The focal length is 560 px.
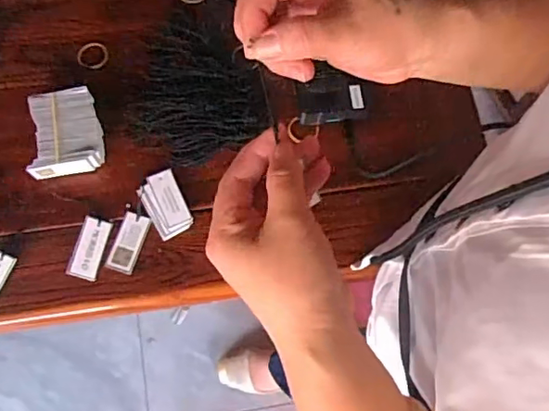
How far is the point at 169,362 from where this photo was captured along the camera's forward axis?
4.078 ft

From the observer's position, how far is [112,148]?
0.559 m

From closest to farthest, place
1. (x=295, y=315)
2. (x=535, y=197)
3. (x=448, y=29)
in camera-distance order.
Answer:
(x=535, y=197) < (x=295, y=315) < (x=448, y=29)

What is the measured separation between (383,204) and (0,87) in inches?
16.55

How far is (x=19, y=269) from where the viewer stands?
527mm

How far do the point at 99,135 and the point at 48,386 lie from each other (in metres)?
0.956

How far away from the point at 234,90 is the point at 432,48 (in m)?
0.295

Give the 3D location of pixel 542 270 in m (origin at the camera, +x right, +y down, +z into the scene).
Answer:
(0.093, 0.023, 0.197)

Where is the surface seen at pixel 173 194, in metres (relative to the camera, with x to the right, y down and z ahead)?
(-0.100, -0.011, 0.547)

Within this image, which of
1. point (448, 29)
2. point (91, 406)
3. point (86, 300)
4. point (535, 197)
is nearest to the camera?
point (535, 197)

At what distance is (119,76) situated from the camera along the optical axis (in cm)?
58.8

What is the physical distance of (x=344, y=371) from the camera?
0.892 ft

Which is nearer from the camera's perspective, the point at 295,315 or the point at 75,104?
the point at 295,315

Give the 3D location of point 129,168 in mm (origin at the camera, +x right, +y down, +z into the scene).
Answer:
(-147, -38, 556)

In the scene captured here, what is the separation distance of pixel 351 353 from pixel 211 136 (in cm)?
33.5

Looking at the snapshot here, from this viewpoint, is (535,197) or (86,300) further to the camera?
(86,300)

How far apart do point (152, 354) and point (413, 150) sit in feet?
2.919

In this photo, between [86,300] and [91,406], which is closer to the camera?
[86,300]

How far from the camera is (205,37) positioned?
0.604m

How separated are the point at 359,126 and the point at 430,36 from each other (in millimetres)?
265

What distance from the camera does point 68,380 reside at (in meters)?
1.272

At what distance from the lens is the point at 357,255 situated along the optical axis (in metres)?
0.545

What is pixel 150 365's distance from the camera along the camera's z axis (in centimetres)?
124.1
